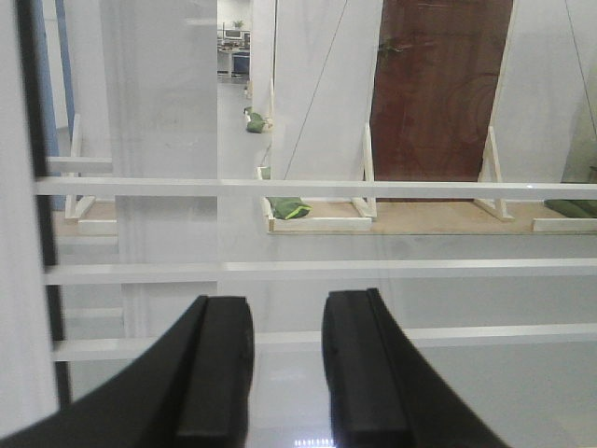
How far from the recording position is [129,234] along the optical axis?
377mm

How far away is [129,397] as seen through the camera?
82 mm

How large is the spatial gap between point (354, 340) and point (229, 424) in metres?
0.030

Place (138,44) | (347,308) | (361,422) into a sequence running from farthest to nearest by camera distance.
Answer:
(138,44) → (347,308) → (361,422)

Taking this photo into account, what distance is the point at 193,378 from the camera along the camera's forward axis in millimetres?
90

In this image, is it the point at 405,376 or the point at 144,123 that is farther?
the point at 144,123

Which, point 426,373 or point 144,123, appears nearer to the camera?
point 426,373

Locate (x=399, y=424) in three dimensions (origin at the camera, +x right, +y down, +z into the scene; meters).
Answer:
(0.017, 0.034, 0.073)

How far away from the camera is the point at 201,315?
0.351 feet

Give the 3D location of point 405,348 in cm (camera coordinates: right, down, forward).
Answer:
(2.3, 2.9, 9.4)

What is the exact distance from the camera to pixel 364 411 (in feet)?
0.255

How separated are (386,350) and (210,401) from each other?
0.035 m

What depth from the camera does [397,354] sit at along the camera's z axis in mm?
92

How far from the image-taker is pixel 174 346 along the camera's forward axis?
0.093 m

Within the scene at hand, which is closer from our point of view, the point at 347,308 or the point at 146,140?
the point at 347,308

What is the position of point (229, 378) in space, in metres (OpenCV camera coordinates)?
(-0.012, 0.033, 0.089)

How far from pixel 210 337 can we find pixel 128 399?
2.2cm

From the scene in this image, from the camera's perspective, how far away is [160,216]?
1.229 feet

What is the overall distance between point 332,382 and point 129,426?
3.9 cm

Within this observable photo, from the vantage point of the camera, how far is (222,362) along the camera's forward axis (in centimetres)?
9.3

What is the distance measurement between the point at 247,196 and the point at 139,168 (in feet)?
0.288

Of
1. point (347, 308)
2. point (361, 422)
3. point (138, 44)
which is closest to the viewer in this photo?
point (361, 422)

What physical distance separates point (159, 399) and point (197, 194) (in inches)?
11.43
